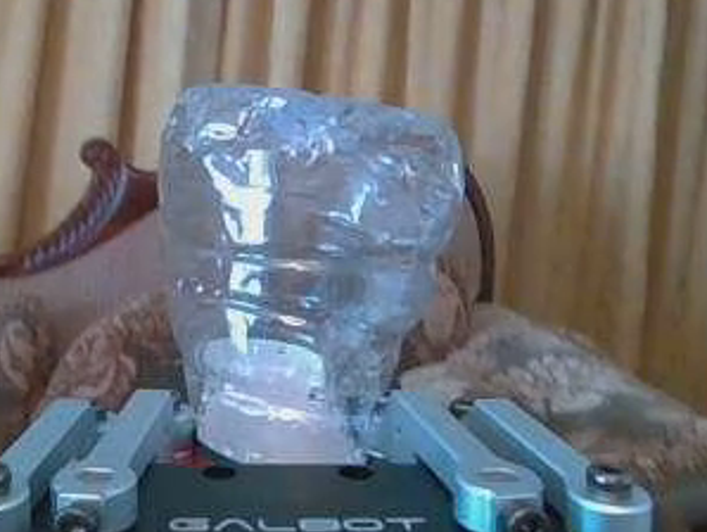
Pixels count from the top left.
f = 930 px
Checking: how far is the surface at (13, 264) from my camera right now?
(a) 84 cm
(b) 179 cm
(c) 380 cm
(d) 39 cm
b

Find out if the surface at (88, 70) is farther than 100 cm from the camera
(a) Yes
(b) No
a

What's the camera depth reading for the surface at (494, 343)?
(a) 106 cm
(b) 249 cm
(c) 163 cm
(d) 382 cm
c

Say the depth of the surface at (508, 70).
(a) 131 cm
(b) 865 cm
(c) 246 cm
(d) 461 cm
c

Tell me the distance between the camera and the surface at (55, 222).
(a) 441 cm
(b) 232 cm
b

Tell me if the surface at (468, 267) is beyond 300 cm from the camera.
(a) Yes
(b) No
b

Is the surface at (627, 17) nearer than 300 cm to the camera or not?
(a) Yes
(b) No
a

